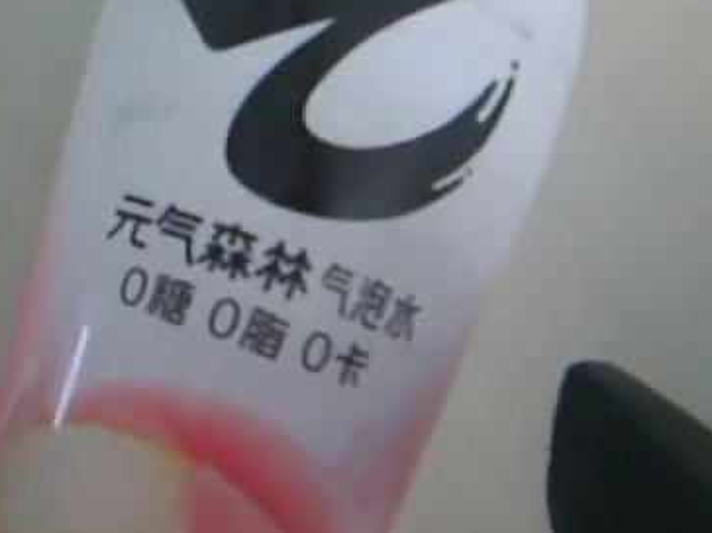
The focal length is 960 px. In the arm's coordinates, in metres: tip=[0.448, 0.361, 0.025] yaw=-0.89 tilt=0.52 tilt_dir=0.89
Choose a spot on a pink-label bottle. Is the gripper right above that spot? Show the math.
Pink-label bottle: pixel (326, 222)
Where the gripper would land: (236, 431)
Error right in the image ≈ 0.011 m
Error up in the image ≈ 0.025 m
Image right, in the arm's axes = (cos(yaw), sin(yaw)) = (cos(-0.89), sin(-0.89)) = (0.629, -0.777)
Image up, in the arm's axes = (-sin(yaw), cos(yaw)) = (0.777, 0.629)
Move = error right · image right + error up · image up = 0.011 · (0.629, -0.777) + 0.025 · (0.777, 0.629) = (0.026, 0.007) m
Target = tip + move = (0.448, 0.361) + (0.026, 0.007) = (0.474, 0.368) m
Length of the move = √(0.026² + 0.007²) = 0.027 m
Lined up (within 0.02 m)? 0.027 ≥ 0.02, so no
